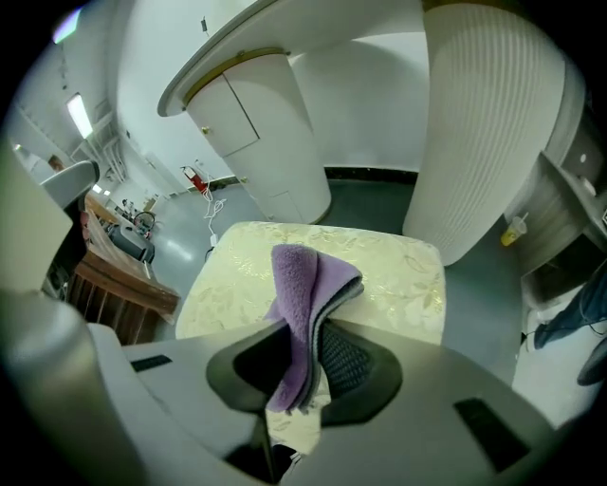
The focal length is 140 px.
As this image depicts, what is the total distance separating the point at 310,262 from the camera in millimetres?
101

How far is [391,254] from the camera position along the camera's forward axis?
12.7cm

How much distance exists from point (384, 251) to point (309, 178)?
512mm

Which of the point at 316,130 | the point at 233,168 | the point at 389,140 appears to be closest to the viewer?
the point at 233,168

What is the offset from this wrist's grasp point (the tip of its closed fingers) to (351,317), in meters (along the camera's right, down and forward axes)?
(0.044, 0.007, 0.002)

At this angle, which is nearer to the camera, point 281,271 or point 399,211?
point 281,271

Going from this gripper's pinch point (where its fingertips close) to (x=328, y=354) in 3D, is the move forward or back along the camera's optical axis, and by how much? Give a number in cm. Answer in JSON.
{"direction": "back", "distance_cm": 2.4}

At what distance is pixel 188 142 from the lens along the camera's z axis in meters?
1.070

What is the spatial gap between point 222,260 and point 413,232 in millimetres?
568

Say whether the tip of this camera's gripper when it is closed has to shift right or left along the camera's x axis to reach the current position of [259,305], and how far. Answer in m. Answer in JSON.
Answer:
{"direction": "left", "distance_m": 0.042}

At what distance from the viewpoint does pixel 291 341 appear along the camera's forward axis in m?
0.088

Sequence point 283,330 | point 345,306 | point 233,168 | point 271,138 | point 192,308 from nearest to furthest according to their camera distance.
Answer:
point 283,330 → point 345,306 → point 192,308 → point 271,138 → point 233,168

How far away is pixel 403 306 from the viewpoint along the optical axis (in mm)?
100

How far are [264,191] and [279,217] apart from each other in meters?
0.157

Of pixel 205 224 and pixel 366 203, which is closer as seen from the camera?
pixel 366 203

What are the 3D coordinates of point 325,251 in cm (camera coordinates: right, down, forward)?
(2.1, 0.6, 15.1)

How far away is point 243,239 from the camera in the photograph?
207mm

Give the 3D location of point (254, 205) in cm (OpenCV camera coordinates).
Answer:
(-40.8, -31.6, 106.9)

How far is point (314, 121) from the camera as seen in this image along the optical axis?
61.8 cm

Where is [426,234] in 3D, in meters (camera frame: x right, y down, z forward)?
(0.383, -0.034, 0.378)

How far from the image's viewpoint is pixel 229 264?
18.8 cm

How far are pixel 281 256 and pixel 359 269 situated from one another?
0.076 meters

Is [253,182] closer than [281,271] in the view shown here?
No

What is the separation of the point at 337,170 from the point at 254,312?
36.47 inches

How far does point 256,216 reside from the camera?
991 mm

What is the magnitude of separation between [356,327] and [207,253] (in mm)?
1179

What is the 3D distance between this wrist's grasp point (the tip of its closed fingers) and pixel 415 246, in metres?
0.131
